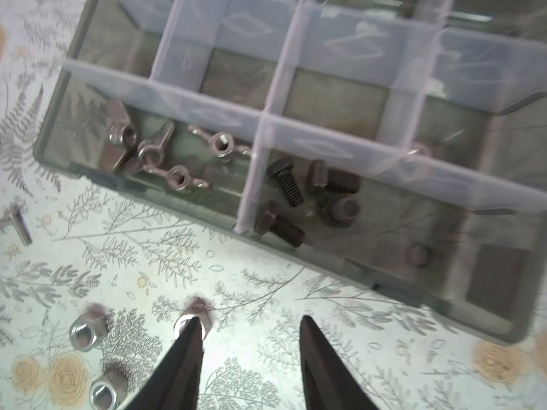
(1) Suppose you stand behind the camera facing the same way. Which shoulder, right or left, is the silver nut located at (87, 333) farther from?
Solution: Right
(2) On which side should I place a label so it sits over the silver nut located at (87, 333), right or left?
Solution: Left
